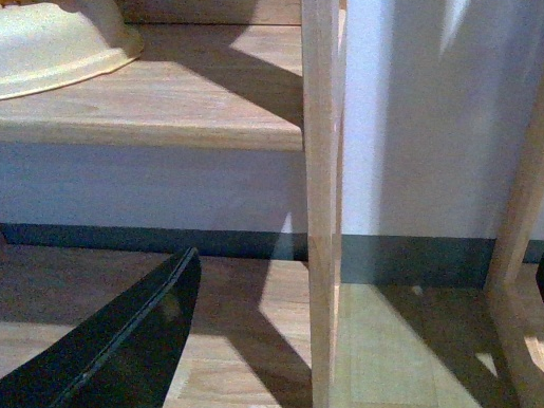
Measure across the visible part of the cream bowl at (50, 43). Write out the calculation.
Real size: about 5.9 cm
Opposite edges: (52, 3), (68, 82)
Apparent size = sqrt((68 - 52)^2 + (82 - 3)^2) = 81 px
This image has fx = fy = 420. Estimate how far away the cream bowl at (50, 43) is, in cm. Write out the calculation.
Depth = focal length * real size / apparent size = 420 * 5.9 / 81 = 30.6 cm
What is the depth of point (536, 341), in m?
0.58
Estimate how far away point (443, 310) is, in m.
0.72
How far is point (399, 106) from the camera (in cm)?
56.8
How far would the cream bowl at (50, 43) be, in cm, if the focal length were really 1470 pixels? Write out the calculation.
Depth = focal length * real size / apparent size = 1470 * 5.9 / 81 = 107.1 cm
